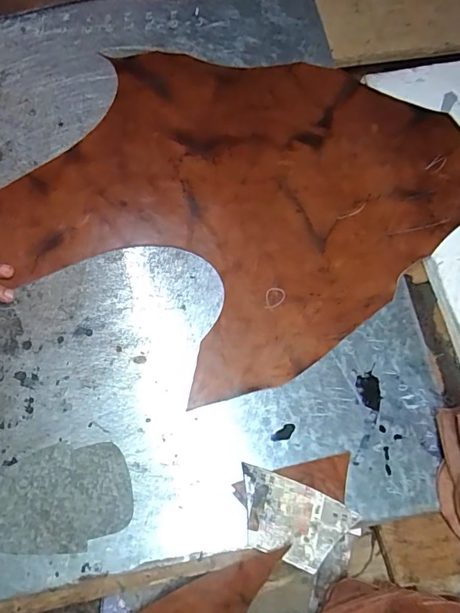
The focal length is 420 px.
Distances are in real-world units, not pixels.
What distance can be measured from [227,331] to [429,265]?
25.6 centimetres

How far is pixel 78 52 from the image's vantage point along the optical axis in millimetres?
535

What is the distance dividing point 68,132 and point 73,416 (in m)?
0.348

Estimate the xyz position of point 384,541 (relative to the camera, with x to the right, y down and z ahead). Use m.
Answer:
(0.153, 0.240, 0.456)

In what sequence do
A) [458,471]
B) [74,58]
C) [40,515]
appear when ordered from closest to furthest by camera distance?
[40,515], [458,471], [74,58]

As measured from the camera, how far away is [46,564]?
1.203 feet

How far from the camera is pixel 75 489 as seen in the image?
0.391m

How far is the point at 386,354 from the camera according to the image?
50.7 cm

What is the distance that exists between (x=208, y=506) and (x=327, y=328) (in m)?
0.234

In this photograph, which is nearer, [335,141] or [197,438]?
[197,438]

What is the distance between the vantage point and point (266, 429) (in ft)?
1.492

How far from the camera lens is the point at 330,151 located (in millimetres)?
558

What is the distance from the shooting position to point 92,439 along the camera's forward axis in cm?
41.0

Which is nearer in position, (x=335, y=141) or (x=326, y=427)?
(x=326, y=427)

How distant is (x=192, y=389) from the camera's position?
451 mm

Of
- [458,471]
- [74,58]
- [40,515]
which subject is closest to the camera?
[40,515]

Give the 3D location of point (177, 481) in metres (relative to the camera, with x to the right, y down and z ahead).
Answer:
(-0.055, 0.177, 0.418)

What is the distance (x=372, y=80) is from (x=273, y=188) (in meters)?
0.216

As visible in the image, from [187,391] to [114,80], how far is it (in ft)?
1.354

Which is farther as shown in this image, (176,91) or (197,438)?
(176,91)

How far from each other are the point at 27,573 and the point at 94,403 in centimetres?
16.3

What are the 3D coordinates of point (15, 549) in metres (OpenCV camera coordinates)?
(-0.201, 0.229, 0.362)

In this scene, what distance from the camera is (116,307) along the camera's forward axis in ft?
1.490
